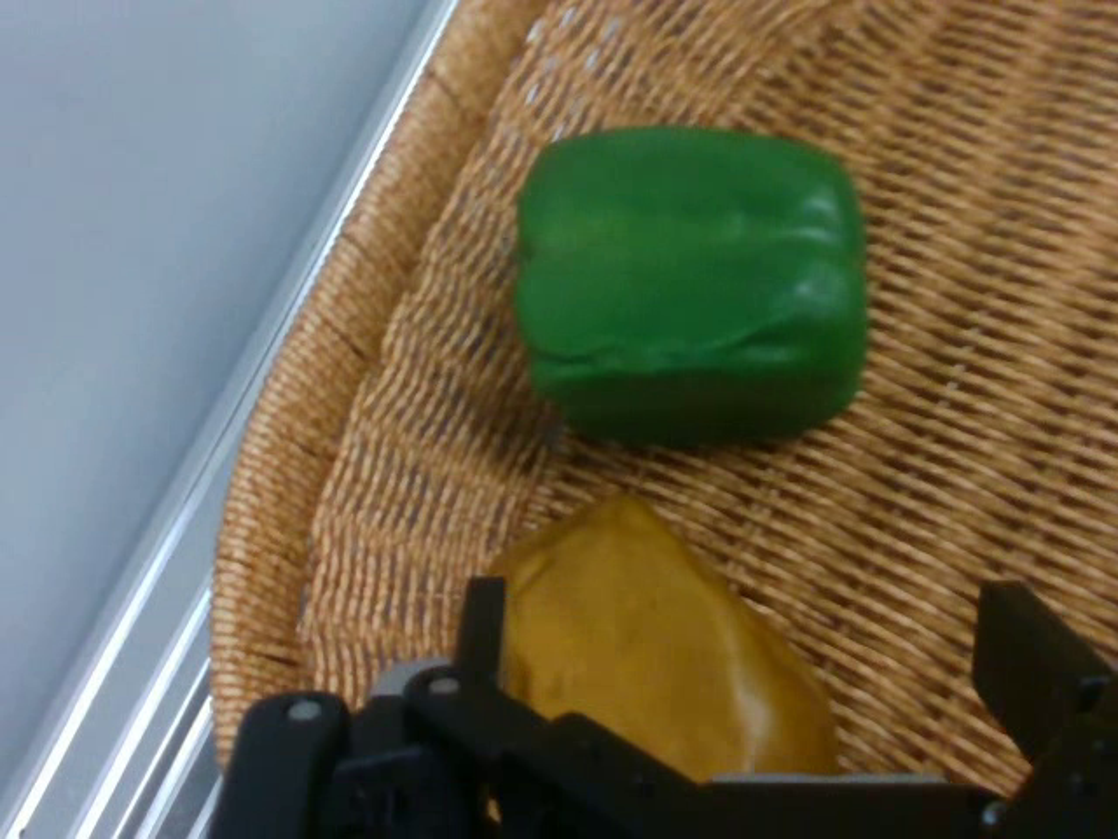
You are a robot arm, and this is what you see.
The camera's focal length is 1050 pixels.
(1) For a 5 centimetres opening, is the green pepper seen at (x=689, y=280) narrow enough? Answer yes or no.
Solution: no
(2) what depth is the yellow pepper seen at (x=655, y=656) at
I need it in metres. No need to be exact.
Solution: 0.22 metres
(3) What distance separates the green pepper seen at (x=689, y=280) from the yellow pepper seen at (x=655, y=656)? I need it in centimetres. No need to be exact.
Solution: 8 centimetres
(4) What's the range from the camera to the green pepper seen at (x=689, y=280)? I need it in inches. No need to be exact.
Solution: 9 inches
